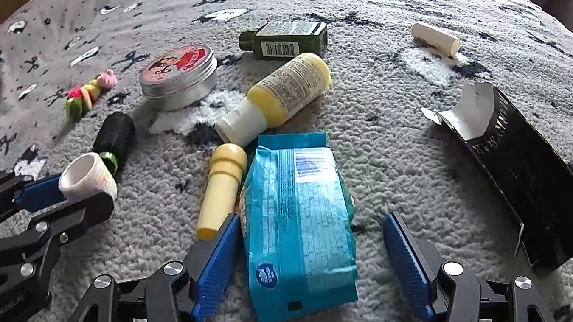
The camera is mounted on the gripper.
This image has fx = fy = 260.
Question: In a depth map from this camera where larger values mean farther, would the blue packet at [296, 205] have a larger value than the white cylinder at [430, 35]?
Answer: No.

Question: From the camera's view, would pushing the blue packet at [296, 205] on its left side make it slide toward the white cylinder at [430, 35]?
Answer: Yes.

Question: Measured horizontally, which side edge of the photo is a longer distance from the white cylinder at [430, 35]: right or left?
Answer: Left.

